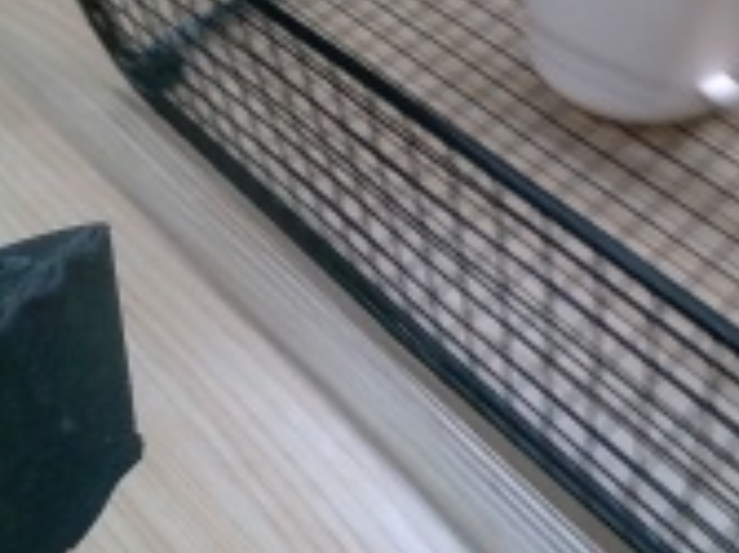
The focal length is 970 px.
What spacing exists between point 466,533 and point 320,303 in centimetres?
8.6

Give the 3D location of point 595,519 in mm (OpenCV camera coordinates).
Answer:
(57, 61, 240)

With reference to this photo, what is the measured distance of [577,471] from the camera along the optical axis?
0.241 meters

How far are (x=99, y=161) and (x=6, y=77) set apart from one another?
0.232 ft

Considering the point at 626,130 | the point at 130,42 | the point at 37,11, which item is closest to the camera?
the point at 626,130

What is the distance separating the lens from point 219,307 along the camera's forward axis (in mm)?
305

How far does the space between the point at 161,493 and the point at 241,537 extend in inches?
1.05

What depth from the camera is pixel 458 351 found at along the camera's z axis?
0.278 m

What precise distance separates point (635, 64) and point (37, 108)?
0.739 ft

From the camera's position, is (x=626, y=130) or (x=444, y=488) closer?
(x=444, y=488)

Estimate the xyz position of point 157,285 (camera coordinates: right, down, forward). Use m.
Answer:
(-0.064, 0.002, 0.314)

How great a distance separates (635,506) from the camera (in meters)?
0.238

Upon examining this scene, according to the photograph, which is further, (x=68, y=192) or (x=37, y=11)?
(x=37, y=11)

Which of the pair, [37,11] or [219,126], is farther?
[37,11]

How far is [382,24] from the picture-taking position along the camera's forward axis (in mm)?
375

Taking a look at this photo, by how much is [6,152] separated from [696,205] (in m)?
0.244

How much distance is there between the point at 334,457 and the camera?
0.873ft

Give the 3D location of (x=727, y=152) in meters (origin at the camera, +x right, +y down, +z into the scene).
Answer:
(0.118, -0.041, 0.303)

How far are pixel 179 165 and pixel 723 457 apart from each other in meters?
0.211

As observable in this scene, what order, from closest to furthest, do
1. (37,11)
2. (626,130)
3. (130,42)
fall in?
1. (626,130)
2. (130,42)
3. (37,11)

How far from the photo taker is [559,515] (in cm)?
24.3

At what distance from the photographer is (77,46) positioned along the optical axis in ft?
1.305

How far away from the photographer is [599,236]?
0.165 metres
